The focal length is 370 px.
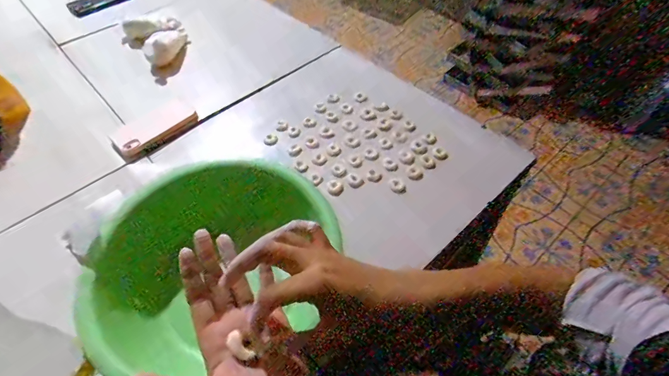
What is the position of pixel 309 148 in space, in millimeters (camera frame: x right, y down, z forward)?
(-45, -71, 660)

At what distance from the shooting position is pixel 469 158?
2.622 ft

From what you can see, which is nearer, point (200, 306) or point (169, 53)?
point (200, 306)

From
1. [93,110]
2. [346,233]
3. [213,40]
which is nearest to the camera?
[346,233]

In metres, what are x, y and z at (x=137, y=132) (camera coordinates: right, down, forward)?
(-0.370, -0.105, 0.690)

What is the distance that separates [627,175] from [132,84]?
0.832 metres

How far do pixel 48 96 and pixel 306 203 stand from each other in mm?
655

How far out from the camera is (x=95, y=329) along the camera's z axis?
1.259 feet

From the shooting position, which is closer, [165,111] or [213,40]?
[165,111]

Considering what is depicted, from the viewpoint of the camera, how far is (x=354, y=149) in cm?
64.9

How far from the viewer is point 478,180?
0.816 m

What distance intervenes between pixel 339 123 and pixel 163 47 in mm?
446

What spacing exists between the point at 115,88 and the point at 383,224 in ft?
2.028

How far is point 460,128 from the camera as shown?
2.450 ft

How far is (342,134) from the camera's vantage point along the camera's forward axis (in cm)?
67.3

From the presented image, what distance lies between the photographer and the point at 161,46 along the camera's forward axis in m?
0.804

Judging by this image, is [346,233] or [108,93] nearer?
[346,233]

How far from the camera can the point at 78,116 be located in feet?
2.348

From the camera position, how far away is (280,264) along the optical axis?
270 mm

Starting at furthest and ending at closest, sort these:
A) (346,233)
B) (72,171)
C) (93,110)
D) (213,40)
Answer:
1. (213,40)
2. (93,110)
3. (72,171)
4. (346,233)

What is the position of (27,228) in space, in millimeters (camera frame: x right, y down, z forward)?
(-430, 57, 515)

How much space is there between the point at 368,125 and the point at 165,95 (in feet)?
1.443

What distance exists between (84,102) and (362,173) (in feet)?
1.918
